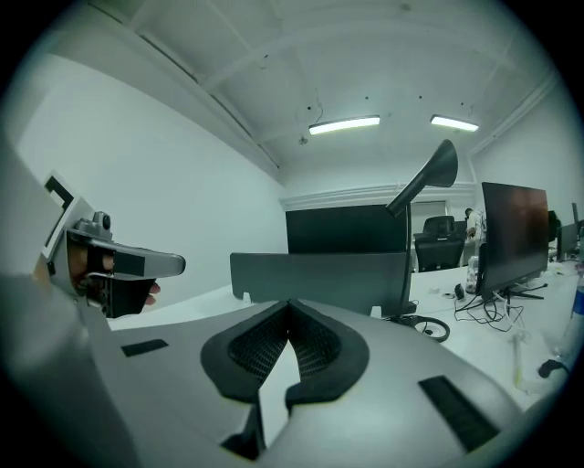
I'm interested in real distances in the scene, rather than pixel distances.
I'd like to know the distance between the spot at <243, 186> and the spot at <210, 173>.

0.67m.

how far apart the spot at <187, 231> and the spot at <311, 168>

3.16m.

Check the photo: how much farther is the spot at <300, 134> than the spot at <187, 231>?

1.52m.

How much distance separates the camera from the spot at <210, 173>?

1.57m.

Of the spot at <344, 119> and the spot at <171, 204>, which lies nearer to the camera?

The spot at <171, 204>.

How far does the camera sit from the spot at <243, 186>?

2.19m.

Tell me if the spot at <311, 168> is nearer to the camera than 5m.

Yep.

